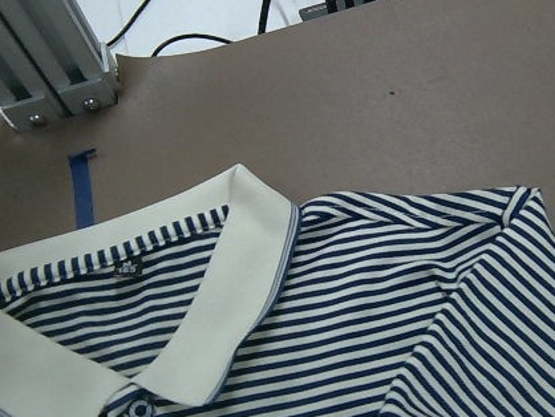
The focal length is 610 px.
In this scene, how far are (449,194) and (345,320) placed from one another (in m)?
0.08

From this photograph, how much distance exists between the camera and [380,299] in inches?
11.45

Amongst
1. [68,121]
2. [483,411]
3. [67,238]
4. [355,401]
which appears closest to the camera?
[483,411]

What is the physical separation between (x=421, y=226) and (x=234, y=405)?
124 mm

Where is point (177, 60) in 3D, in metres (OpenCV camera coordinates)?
(-0.063, -0.094, 0.395)

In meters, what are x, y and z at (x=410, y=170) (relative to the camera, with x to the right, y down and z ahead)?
(0.072, -0.020, 0.327)

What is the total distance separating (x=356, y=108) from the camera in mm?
355

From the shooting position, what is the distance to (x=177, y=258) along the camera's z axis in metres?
0.32

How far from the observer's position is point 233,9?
57.5 centimetres

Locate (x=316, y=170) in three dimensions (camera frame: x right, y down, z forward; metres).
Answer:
(0.022, -0.021, 0.338)

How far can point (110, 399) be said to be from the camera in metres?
0.28

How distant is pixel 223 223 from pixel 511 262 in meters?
0.14

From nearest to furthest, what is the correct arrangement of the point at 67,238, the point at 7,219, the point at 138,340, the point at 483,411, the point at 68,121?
the point at 483,411
the point at 138,340
the point at 67,238
the point at 7,219
the point at 68,121

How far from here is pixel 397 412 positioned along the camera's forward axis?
8.34 inches

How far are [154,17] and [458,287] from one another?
430 millimetres

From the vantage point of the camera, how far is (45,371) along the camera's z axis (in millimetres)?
293

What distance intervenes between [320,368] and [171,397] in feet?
0.22

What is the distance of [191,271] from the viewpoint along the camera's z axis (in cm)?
31.7

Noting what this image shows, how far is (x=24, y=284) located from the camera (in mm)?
318

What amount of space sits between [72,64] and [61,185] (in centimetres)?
6.8

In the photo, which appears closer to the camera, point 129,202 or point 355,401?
point 355,401

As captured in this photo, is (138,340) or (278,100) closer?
(138,340)
